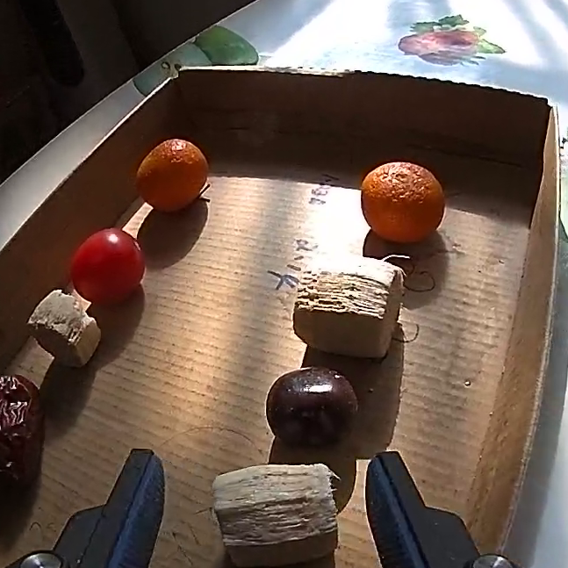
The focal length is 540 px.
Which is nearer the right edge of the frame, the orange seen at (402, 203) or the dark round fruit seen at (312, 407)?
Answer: The orange
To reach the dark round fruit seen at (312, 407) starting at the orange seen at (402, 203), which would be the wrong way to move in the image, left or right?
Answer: Right
